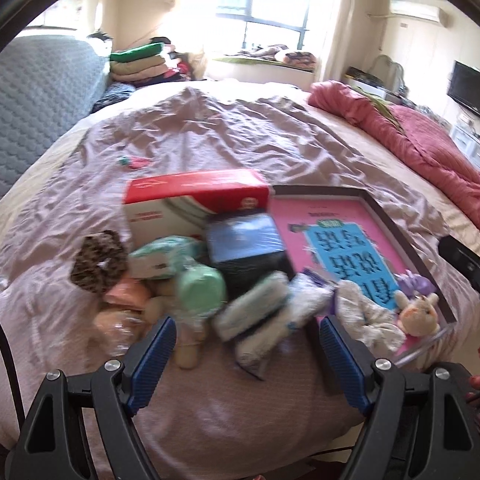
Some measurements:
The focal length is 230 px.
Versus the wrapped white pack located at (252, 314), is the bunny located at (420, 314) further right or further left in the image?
right
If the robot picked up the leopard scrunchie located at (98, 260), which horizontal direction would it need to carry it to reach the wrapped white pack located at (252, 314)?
right
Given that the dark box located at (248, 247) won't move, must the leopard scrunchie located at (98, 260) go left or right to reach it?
right
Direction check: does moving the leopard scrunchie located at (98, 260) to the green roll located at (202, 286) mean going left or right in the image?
right
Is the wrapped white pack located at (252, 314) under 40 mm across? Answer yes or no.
Yes
